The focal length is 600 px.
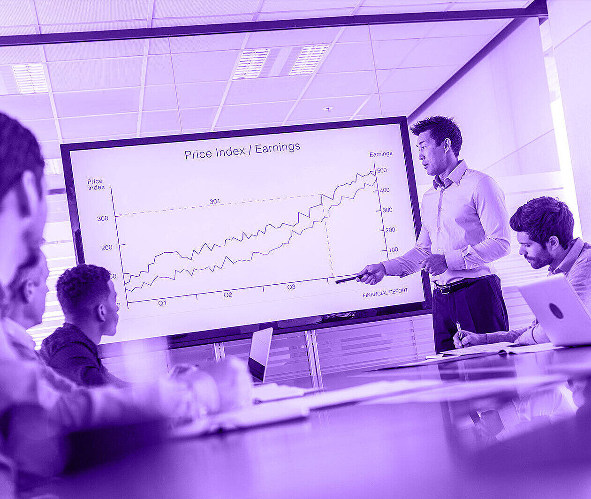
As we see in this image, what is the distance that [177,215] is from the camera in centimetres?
333

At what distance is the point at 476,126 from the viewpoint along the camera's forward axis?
4602 millimetres

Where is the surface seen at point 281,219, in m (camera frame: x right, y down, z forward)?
(-0.08, -0.17, 3.44)

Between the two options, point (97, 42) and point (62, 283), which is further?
point (97, 42)

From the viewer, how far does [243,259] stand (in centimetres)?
338

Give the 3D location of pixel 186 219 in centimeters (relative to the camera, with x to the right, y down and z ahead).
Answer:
(-60, -16, 334)

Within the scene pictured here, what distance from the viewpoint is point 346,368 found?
359 cm

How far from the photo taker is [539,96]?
448 centimetres

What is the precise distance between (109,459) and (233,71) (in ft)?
13.1

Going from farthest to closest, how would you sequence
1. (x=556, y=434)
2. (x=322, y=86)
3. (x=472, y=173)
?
(x=322, y=86) → (x=472, y=173) → (x=556, y=434)

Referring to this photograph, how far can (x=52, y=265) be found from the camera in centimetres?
424

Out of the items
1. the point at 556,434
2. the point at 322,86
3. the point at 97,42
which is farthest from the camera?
the point at 322,86

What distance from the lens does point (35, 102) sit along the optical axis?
445cm

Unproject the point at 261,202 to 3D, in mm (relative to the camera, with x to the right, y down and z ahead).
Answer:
(-193, -266, 3441)

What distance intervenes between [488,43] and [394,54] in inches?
30.2

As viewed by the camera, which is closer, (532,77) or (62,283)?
(62,283)

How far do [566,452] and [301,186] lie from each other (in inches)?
119

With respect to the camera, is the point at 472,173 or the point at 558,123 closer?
the point at 472,173

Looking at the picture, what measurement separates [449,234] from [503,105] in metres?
1.85

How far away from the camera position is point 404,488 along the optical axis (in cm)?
49

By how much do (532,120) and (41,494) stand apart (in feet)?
14.9

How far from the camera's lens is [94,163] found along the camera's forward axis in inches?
129

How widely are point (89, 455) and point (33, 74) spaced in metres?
4.01
